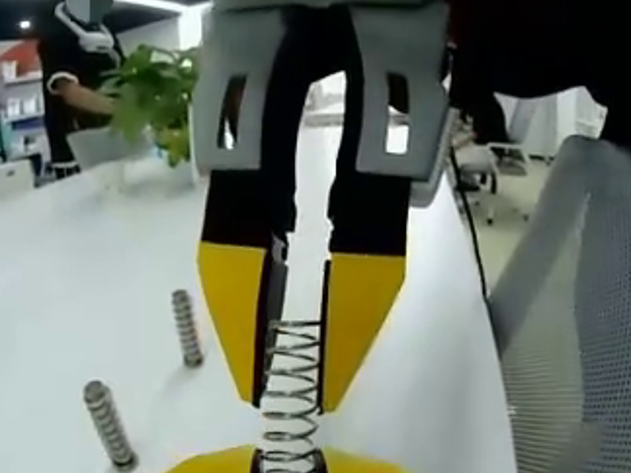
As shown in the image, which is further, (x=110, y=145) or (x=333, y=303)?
(x=110, y=145)

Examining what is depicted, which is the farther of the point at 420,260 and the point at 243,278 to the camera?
the point at 420,260

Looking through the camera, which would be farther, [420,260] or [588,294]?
[420,260]

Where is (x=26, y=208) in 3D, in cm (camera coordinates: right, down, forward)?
(-72.8, -8.1, 86.3)

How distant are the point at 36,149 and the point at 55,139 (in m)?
3.354

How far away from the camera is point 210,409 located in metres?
0.236

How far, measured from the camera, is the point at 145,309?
0.362m

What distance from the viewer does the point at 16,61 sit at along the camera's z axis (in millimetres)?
3750

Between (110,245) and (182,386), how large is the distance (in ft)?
1.184

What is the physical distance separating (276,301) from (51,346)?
0.290 meters

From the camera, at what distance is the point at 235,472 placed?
0.276ft

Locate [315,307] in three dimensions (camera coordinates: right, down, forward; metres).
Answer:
(0.000, 0.061, 0.352)

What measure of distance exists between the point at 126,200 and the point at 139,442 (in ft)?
2.284

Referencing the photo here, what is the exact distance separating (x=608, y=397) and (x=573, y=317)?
0.230ft

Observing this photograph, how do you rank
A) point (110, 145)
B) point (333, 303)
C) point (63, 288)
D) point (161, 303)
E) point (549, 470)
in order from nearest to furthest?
point (333, 303) < point (549, 470) < point (161, 303) < point (63, 288) < point (110, 145)

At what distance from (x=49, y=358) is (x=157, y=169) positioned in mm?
975

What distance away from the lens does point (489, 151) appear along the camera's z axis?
3.082m

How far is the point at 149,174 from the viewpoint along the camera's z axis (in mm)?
1071

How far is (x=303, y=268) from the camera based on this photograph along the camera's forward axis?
42.8 cm

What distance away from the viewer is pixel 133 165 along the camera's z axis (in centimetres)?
129.4

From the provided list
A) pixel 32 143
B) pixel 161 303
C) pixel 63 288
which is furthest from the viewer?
pixel 32 143

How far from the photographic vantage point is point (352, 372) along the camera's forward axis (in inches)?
4.26

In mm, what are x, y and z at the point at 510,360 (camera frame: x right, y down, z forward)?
(150, 93, 281)
